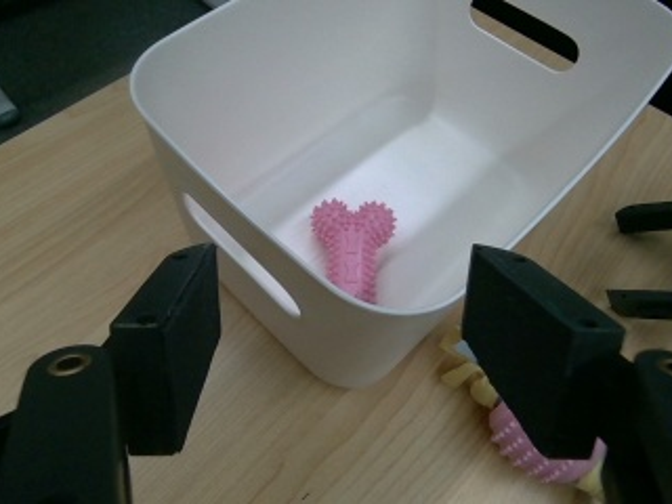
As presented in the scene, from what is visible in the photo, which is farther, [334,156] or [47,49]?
[47,49]

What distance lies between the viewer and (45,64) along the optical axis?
126.8 cm

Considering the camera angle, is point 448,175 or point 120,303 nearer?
point 120,303

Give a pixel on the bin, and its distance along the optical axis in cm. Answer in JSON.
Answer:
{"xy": [211, 148], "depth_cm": 29.0}

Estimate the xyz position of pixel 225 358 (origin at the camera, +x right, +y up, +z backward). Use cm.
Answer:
(-7.1, -6.8, -28.7)

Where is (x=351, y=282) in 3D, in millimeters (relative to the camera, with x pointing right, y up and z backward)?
(9, -19, -287)

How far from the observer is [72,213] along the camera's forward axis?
0.324 m

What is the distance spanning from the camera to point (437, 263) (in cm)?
33.6

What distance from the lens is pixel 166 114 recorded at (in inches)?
9.37

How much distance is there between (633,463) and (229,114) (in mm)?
272

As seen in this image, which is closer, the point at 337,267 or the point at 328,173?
the point at 337,267

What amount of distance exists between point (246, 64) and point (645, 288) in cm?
32.3

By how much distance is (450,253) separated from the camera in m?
0.341

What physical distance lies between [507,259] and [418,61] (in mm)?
329

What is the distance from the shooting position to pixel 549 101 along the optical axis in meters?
0.337

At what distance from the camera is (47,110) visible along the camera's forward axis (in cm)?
118.8

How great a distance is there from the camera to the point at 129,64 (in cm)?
131.0

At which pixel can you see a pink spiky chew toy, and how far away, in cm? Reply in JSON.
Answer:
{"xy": [353, 246], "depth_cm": 30.0}
